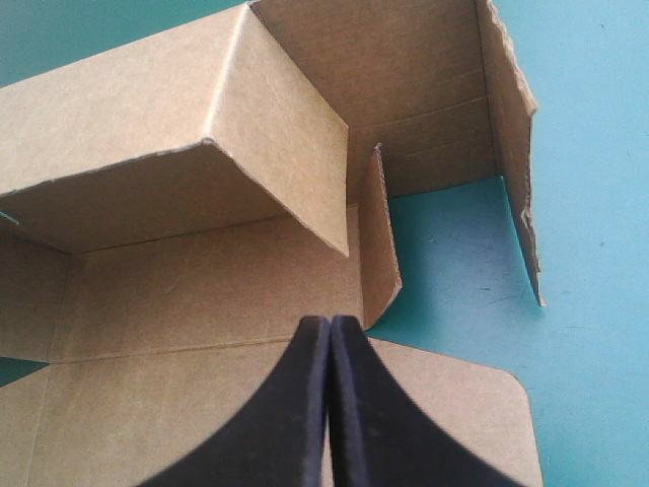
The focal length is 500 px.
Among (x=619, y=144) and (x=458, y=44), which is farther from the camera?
(x=619, y=144)

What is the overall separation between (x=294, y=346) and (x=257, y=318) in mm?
276

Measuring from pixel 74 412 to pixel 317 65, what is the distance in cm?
32.3

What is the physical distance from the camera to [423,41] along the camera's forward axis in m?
0.247

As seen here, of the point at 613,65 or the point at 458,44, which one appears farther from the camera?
the point at 613,65

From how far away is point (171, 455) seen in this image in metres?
0.350

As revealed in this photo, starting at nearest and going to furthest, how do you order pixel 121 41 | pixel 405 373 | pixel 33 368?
pixel 405 373 < pixel 33 368 < pixel 121 41

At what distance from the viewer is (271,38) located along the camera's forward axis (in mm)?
249

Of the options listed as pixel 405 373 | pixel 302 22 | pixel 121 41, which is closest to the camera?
pixel 302 22

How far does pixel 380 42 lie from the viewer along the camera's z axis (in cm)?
24.7

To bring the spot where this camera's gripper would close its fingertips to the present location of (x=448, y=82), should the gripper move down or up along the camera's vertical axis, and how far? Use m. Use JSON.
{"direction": "up", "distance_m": 0.106}

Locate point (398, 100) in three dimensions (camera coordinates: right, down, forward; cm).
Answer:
(4.2, -6.7, 28.4)

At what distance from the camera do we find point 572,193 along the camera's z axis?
12.96 inches

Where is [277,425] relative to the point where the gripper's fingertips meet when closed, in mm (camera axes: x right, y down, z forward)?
(-8, -2, -48)

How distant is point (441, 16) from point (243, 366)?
259mm

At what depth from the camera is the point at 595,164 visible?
0.331m

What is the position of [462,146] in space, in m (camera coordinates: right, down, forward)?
(0.089, -0.047, 0.322)

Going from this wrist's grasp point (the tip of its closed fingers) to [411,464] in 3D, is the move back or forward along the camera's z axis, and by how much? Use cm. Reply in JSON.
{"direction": "back", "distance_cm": 5.8}

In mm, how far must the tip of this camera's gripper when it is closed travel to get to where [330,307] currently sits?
233

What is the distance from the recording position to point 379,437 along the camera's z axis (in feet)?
0.234

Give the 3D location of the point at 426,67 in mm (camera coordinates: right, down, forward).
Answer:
(54, -79, 262)

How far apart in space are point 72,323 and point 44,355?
32 millimetres

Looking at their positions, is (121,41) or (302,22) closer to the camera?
(302,22)

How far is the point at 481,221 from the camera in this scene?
342 millimetres

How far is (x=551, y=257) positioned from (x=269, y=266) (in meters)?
0.196

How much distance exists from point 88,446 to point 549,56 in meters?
0.446

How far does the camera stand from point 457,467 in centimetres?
6.4
